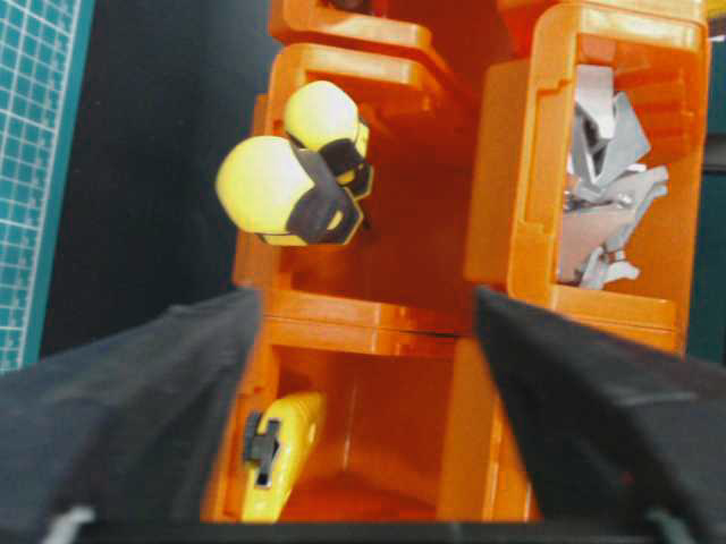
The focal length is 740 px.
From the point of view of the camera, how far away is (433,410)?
402 millimetres

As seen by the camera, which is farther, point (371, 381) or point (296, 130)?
point (371, 381)

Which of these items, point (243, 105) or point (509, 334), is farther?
point (243, 105)

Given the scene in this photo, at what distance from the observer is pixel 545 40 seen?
0.806 ft

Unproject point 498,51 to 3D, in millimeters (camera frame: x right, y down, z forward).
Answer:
(71, -118, 374)

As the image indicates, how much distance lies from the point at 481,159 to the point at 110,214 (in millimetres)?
214

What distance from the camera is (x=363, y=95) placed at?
30.2 cm

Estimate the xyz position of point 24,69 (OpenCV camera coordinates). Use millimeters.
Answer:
(-150, -96, 330)

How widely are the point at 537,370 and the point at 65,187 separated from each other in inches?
12.03

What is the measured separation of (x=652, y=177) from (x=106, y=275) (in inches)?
10.77

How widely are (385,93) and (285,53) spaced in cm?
4.4

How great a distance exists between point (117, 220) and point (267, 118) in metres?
0.152

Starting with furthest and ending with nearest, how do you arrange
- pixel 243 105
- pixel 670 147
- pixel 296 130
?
pixel 243 105, pixel 670 147, pixel 296 130

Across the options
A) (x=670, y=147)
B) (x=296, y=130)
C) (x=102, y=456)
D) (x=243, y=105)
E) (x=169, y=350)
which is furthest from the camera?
(x=243, y=105)

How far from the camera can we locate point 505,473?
0.765 ft

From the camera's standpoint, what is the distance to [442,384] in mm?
402

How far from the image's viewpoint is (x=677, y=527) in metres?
0.077

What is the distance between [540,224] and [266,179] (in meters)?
0.092

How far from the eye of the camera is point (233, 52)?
47.4cm

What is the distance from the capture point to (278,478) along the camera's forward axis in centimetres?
23.8

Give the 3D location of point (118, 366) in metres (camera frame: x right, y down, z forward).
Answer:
(-0.033, 0.011, 0.100)

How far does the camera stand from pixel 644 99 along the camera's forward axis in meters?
0.299

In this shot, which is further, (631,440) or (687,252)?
(687,252)
